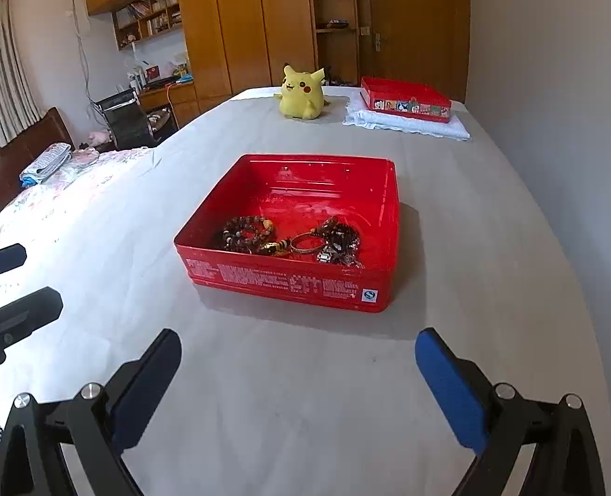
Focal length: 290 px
<question>Can you tell me whether the spot at 391,123 or the spot at 263,216 is closer to the camera? Reply in plain English.</question>
<answer>I'd say the spot at 263,216.</answer>
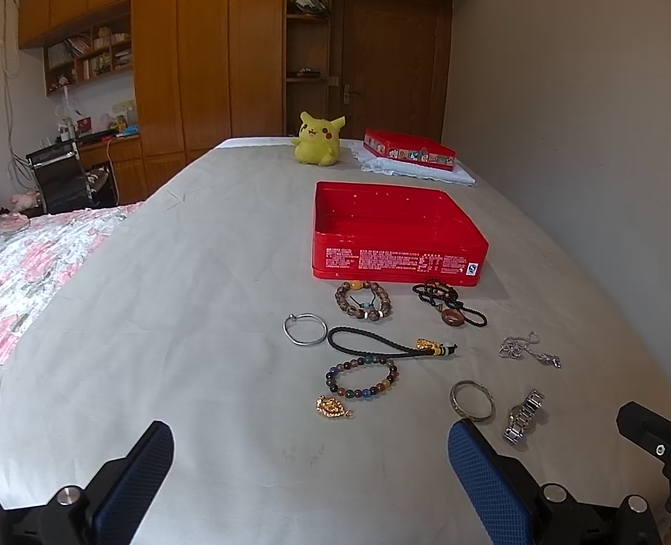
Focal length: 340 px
<question>Can you tell me whether the spot at 315,88 or the spot at 310,487 is closer to the camera? Reply in plain English.</question>
<answer>I'd say the spot at 310,487.</answer>
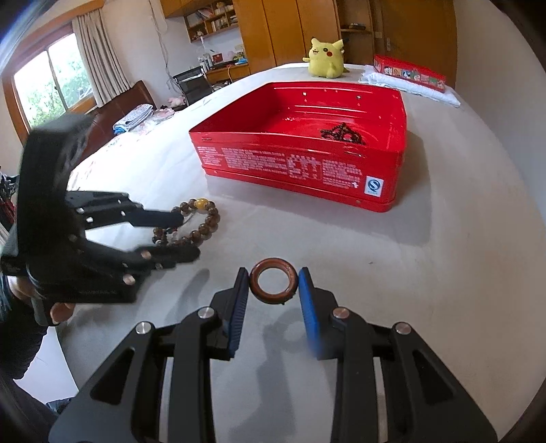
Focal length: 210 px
<question>Can you tell me whether the spot at 237,52 or the spot at 330,351 is closer to the camera? Reply in plain English.</question>
<answer>I'd say the spot at 330,351.</answer>
